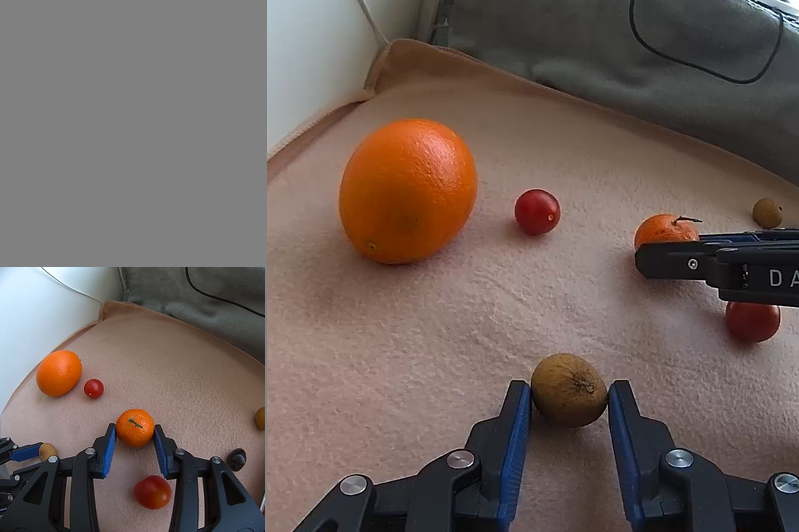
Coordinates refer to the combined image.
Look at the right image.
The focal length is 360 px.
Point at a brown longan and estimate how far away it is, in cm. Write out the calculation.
Position in the image: (570, 389)
Opposite edges: (531, 390), (607, 390)
Size in pixels = 607 - 531 = 76 px
Real size: about 2.6 cm
Depth = focal length * real size / size in pixels = 360 * 2.6 / 76 = 12.3 cm
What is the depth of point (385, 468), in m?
0.095
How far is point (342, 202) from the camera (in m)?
0.123
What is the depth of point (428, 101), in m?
0.261
